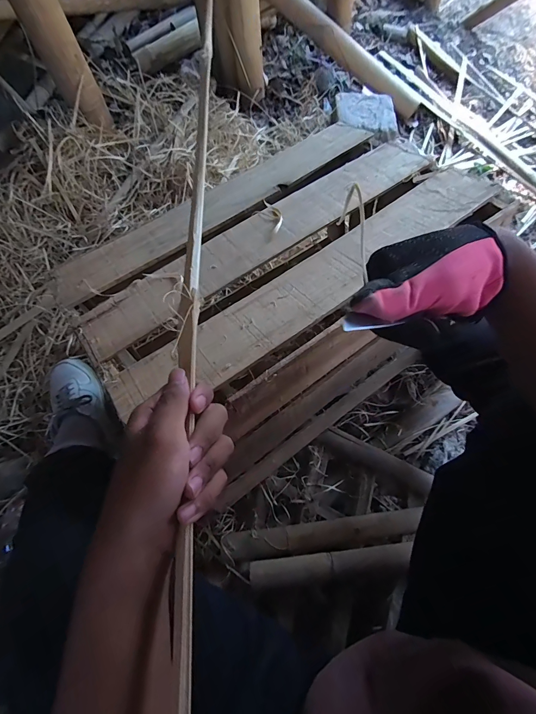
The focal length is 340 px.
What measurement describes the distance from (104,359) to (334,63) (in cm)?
140.7

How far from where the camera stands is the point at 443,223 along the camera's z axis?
1.487 feet

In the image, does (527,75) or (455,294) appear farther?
(527,75)

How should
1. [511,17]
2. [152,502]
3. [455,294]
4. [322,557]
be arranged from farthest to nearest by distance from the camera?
1. [511,17]
2. [322,557]
3. [455,294]
4. [152,502]

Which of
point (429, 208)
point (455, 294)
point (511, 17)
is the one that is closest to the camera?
point (455, 294)

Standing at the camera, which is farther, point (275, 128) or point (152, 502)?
point (275, 128)

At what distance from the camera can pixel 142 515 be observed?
213mm

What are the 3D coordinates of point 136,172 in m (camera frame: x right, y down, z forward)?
(-0.355, -0.498, 0.910)

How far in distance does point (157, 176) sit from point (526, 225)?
1.035m

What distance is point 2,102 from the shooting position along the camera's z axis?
1.102 metres

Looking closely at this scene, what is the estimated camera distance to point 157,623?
0.224m

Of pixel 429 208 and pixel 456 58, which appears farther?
pixel 456 58

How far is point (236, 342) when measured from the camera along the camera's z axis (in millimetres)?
398

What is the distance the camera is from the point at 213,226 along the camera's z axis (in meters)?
0.520

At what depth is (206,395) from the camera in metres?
0.260

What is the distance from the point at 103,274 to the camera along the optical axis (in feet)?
1.573

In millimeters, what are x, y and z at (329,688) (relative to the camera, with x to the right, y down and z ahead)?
(57, 305, 310)

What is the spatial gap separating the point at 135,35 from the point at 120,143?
2.592 feet

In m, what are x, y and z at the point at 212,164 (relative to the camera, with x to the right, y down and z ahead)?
(-0.149, -0.520, 0.910)

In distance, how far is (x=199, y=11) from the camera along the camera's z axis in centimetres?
104.6

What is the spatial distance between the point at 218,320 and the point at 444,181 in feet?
1.309

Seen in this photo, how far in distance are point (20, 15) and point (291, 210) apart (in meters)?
0.819

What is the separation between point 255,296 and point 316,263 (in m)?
0.095
